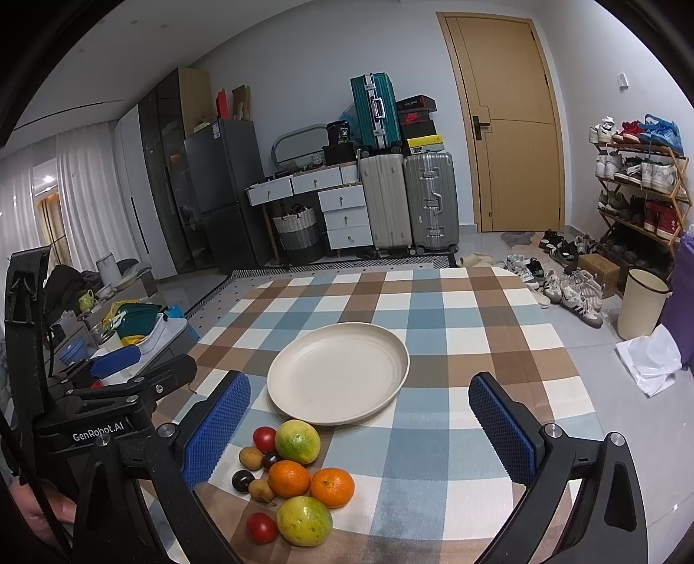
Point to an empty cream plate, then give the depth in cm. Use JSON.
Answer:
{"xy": [338, 373], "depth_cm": 36.8}

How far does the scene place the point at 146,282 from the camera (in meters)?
1.381

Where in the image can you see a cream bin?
(642, 304)

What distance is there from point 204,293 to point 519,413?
8.181 ft

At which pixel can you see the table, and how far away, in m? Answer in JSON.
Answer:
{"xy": [499, 313], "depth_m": 0.432}

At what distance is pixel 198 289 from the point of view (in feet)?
7.342

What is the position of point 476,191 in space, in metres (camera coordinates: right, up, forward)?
(1.034, 0.966, 2.065)

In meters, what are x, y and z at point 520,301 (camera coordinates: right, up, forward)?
(0.310, -0.001, 0.448)

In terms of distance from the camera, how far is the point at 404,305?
51.0 centimetres

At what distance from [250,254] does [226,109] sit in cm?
153.5

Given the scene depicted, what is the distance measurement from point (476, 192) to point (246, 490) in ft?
8.129

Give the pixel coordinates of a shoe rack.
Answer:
(638,182)

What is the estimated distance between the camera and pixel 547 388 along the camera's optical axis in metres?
0.266

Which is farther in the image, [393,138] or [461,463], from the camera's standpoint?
[393,138]

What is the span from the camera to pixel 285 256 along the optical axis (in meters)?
2.410

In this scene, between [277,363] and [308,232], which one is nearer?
[277,363]

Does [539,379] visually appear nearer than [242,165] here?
Yes

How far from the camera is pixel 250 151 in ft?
6.790

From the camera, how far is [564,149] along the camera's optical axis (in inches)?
62.34

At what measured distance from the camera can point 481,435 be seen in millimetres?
242

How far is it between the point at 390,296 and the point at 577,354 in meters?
0.893
